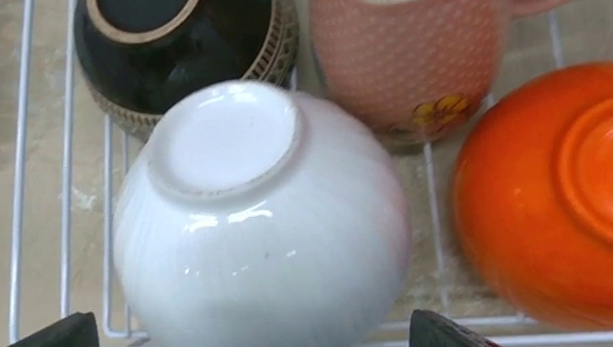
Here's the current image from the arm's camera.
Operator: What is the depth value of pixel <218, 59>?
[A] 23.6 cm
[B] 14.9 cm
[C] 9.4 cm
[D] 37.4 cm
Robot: [A]
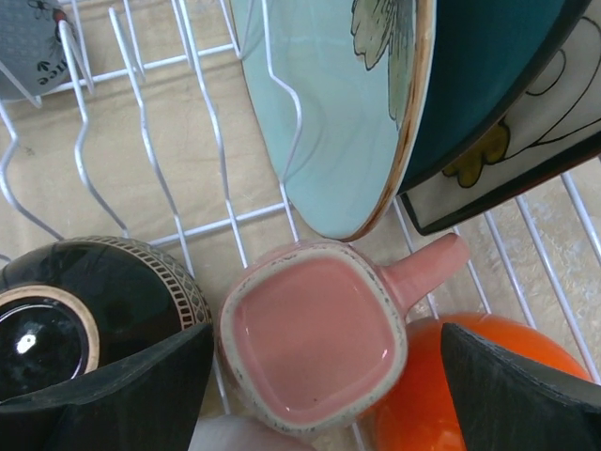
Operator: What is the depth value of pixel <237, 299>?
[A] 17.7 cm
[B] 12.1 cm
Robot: [B]
